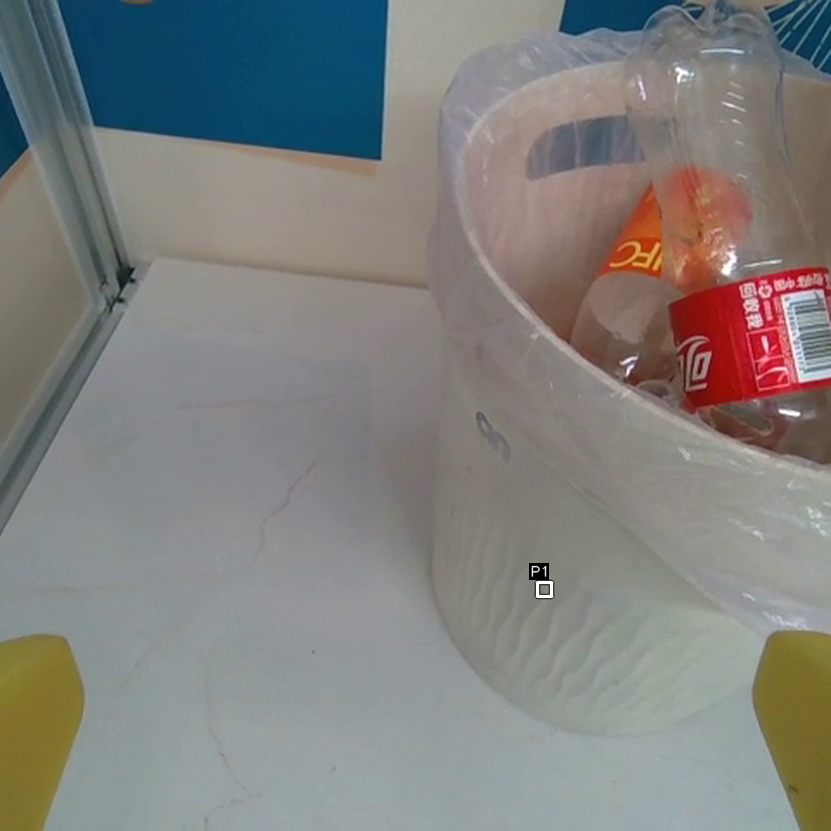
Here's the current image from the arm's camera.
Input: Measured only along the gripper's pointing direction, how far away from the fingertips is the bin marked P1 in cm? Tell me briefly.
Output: About 16.3 centimeters along the axis.
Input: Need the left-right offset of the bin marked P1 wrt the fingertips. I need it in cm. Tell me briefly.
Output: It's 5.7 centimeters to the right.
